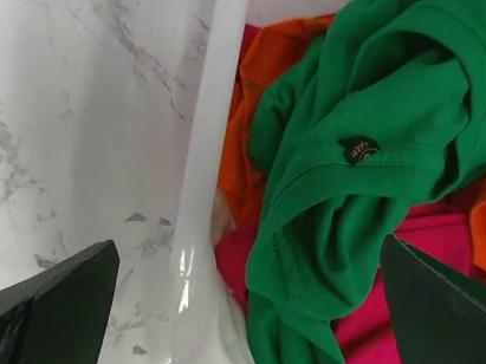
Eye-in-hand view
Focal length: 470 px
Q1. How much farther forward along the gripper's axis is the cloth seen at (442, 76) than the fingertips? Report lengths in metres. A rough figure will do. Format: JSON
A1. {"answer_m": 0.10}

Q2. Which direction and how far sideways to align the fingertips with the cloth seen at (442, 76)? Report lengths in metres. A rough figure will do. Format: JSON Use signs: + is right.
A2. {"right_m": 0.09}

